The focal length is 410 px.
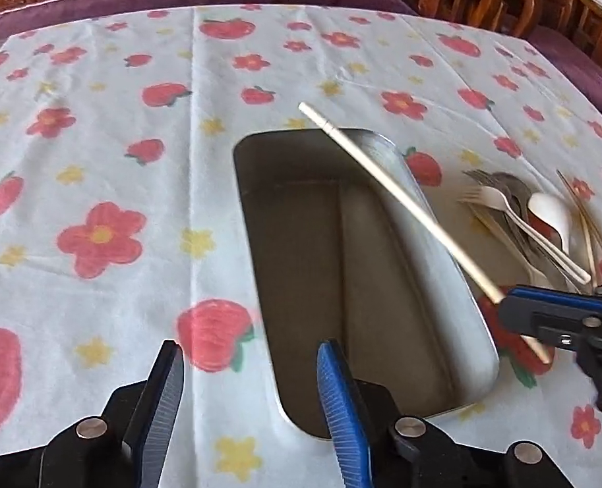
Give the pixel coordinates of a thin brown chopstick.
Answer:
(430,223)

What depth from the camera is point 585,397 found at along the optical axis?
0.240 meters

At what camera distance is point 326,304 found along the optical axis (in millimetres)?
263

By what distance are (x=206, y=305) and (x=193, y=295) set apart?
1.2 cm

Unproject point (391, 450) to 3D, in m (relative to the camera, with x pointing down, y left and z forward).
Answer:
(0.041, -0.019, 0.073)

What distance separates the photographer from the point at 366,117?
1.325ft

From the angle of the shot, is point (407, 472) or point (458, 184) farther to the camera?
point (458, 184)

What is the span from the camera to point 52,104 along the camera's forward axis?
1.221 feet

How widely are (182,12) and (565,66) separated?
1004 millimetres

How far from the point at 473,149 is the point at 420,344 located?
243mm

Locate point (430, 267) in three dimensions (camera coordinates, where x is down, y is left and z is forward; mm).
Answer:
(15, -86, 259)

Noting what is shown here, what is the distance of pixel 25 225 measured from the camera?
270mm

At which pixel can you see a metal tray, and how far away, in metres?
[474, 309], 0.212 metres

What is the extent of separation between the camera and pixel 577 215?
1.193 ft

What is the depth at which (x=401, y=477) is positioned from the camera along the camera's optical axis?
0.217 ft

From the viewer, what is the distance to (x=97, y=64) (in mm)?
431

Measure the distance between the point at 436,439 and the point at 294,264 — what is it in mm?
210

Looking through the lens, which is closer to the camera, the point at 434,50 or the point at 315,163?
the point at 315,163

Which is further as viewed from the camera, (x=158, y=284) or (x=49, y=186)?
(x=49, y=186)
